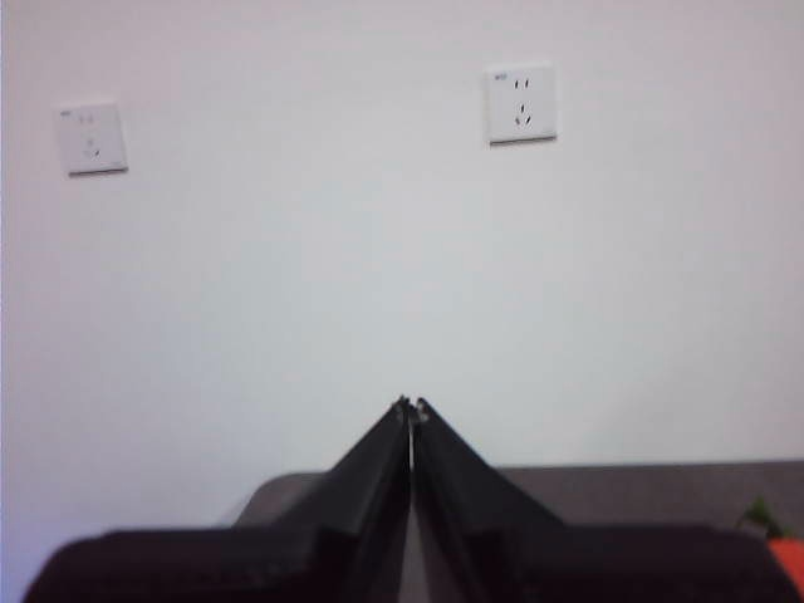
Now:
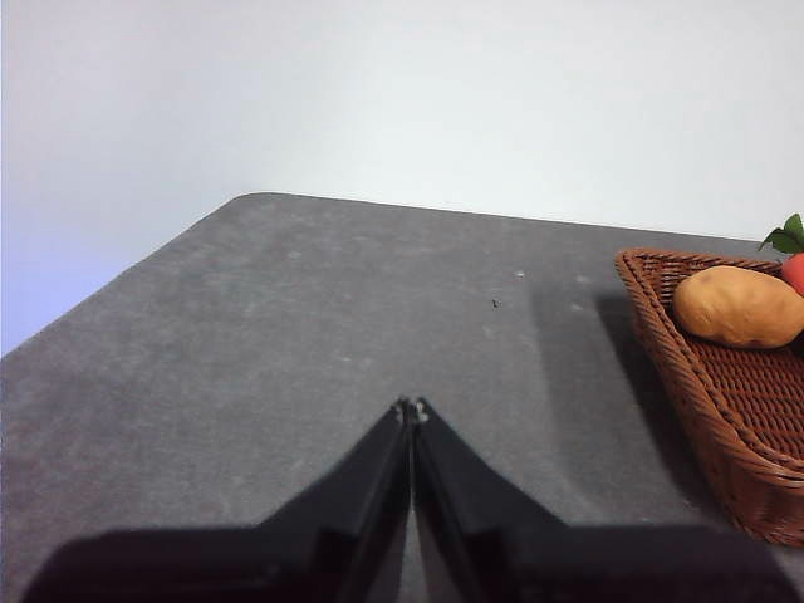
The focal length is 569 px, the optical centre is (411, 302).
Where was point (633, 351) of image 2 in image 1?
out of view
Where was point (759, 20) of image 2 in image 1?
[685, 286]
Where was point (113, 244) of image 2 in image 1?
hidden
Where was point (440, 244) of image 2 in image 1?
hidden
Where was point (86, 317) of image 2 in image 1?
out of view
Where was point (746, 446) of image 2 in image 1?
out of view
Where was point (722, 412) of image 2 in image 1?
out of view
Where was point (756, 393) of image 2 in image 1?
out of view
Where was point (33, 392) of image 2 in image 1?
out of view
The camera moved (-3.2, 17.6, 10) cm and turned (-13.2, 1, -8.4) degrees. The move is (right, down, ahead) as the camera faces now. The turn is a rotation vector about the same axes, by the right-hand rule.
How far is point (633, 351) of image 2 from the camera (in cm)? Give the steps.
Same point in image 1: out of view, so can't triangulate
Estimated depth ≈ 46.4 cm
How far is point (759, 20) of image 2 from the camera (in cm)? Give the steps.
Same point in image 1: (685, 286)
Lens distortion: small
Corrected for the turn = (685, 286) rotated by (13.2, -1, 8.4) degrees = (689, 194)
Disparity in y = 194 - 20 = 174 px
Pixels from centre = 194 - 302 = -108 px
Depth = (focal length * move down - pixels from centre * move ahead) / disparity = (569 * 17.6 - (-108) * 10) / 174 = (10014.4 - (-1080)) / 174 = 11094.4 / 174 = 63.8 cm
